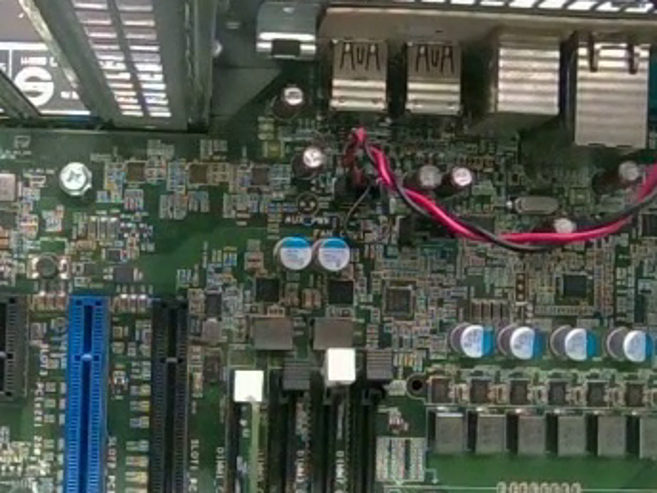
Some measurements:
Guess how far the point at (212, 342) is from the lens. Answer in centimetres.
That's 18.7 cm.

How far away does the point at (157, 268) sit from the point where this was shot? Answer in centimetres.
I'd estimate 18.7 cm.

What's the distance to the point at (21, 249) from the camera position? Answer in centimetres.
I'd estimate 18.1 cm.

